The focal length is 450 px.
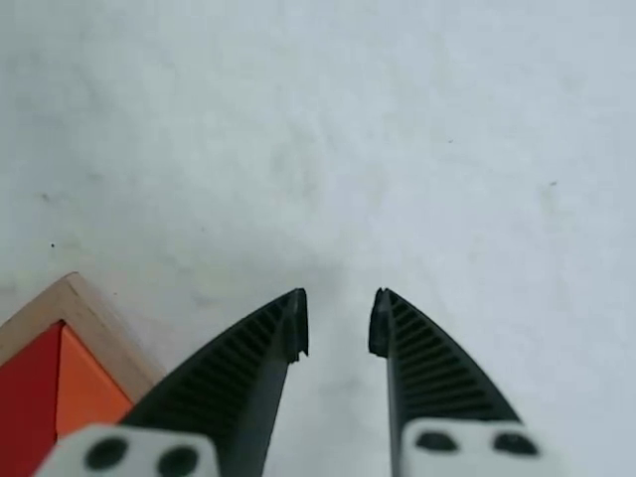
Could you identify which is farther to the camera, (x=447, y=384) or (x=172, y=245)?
(x=172, y=245)

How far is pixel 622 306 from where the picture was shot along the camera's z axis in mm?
145

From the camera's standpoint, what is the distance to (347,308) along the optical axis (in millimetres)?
144

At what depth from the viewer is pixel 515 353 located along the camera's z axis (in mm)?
147

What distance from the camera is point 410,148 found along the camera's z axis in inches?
5.35

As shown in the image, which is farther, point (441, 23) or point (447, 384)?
point (441, 23)

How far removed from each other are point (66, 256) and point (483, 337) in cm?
13.4

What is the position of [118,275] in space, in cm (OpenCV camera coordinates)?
(-6.6, 1.2, 14.1)

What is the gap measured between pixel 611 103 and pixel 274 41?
10.2 cm

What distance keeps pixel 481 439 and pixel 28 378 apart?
0.135 metres

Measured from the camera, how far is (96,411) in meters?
0.140

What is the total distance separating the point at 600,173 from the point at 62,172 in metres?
0.164

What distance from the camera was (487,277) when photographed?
0.469 ft

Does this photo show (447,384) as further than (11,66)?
No

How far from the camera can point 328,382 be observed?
14.8 cm

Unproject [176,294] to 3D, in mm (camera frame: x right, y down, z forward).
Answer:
(-49, 18, 142)

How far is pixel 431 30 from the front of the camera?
0.428 ft

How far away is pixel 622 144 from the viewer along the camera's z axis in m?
0.137

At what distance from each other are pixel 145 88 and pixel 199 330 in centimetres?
7.5

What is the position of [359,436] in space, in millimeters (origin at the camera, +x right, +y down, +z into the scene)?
(10, 67, 151)
